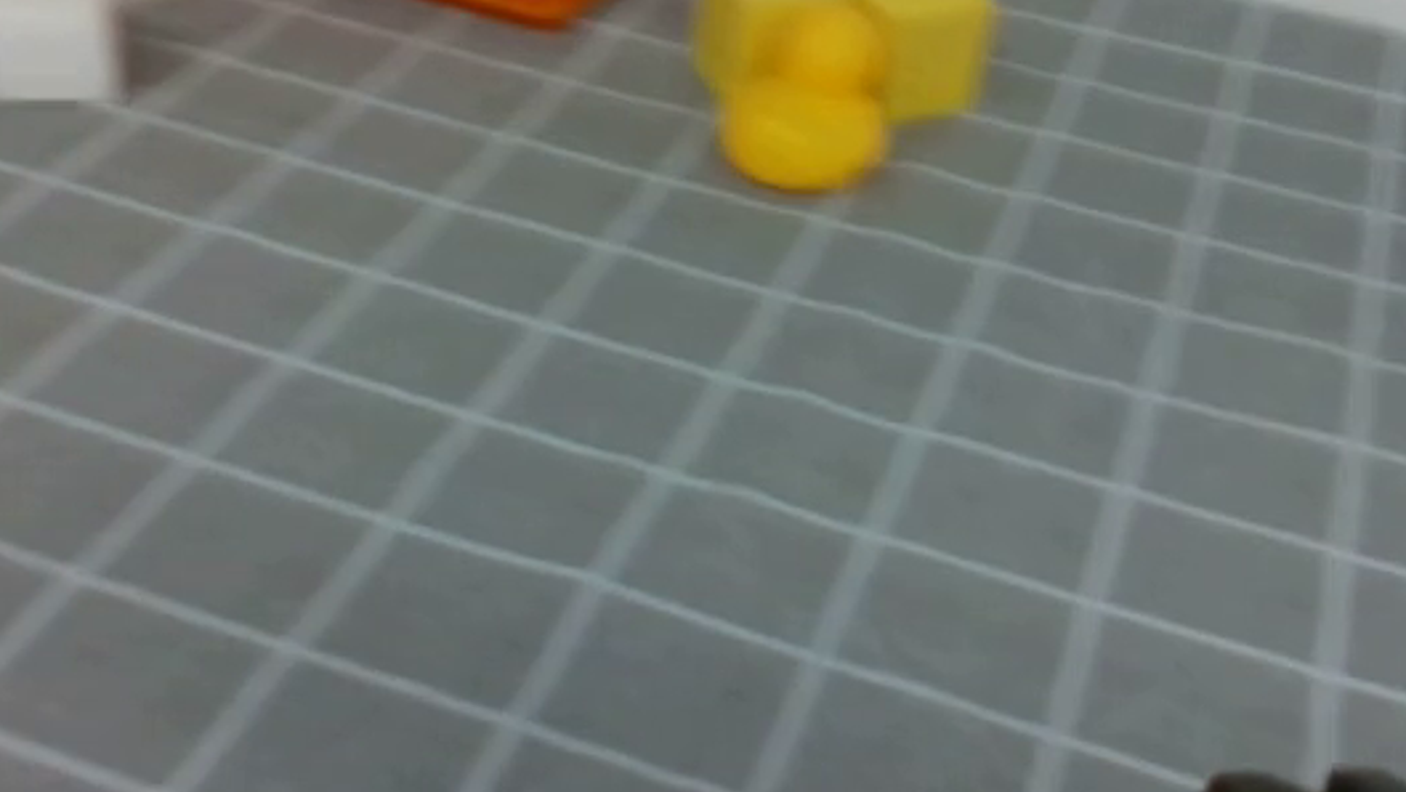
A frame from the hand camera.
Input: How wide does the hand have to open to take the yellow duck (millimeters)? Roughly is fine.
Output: Best guess: 44 mm.
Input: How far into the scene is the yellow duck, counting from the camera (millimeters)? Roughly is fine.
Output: Somewhere near 468 mm.
